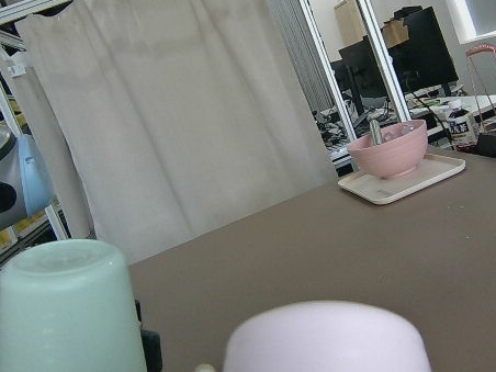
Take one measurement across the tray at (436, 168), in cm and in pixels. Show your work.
True size ≈ 25.4 cm
Opposite edges: (352, 192), (464, 164)
Size in the image = sqrt((464 - 352)^2 + (192 - 164)^2) = 115 px
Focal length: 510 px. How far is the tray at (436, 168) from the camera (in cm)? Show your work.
Distance = focal length * true size / size in the image = 510 * 25.4 / 115 = 112.6 cm
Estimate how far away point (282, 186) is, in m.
1.950
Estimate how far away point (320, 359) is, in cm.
11.8
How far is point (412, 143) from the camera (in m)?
1.141
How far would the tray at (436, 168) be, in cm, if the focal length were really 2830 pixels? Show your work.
Distance = focal length * true size / size in the image = 2830 * 25.4 / 115 = 625.1 cm
